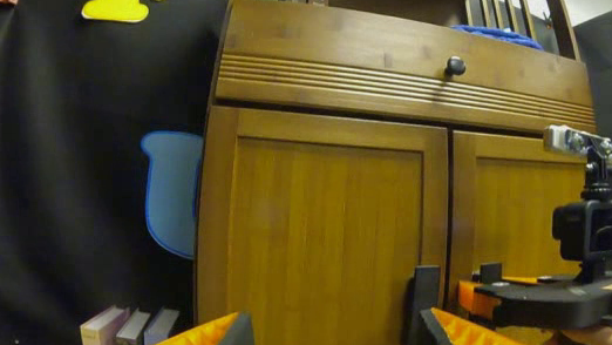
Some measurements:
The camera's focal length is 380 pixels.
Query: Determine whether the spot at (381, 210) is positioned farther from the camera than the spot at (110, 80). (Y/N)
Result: N
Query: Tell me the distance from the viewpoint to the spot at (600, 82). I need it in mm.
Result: 1066 mm
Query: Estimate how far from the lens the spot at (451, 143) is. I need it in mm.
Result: 430 mm
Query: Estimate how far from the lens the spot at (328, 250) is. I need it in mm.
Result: 398 mm
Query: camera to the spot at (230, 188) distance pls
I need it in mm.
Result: 383 mm
